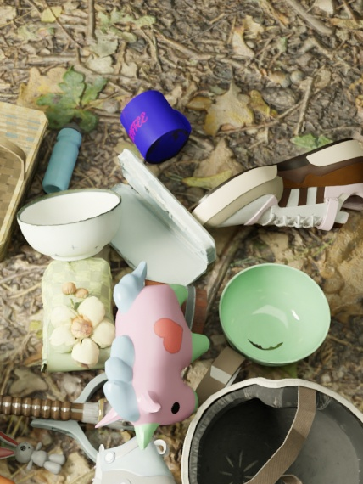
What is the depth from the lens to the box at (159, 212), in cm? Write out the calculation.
Opposite edges: (118, 155), (213, 261)
True size parallel to the image plane ≈ 21.1 cm
Apparent size = sqrt((213 - 118)^2 + (261 - 155)^2) = 142 px
Focal length ≈ 780 px
Distance from the camera = focal length * true size / apparent size = 780 * 21.1 / 142 = 115.9 cm
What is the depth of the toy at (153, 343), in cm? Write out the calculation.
Opposite edges: (163, 284), (142, 448)
True size parallel to the image plane ≈ 21.2 cm
Apparent size = sqrt((163 - 142)^2 + (448 - 284)^2) = 165 px
Distance from the camera = focal length * true size / apparent size = 780 * 21.2 / 165 = 100.2 cm
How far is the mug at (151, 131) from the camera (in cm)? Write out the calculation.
Opposite edges: (135, 95), (175, 155)
True size parallel to the image plane ≈ 11.5 cm
Apparent size = sqrt((175 - 135)^2 + (155 - 95)^2) = 72 px
Distance from the camera = focal length * true size / apparent size = 780 * 11.5 / 72 = 124.6 cm
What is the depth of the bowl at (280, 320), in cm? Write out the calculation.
Opposite edges: (218, 314), (330, 314)
True size parallel to the image plane ≈ 15.8 cm
Apparent size = 330 - 218 = 112 px
Distance from the camera = focal length * true size / apparent size = 780 * 15.8 / 112 = 110.0 cm
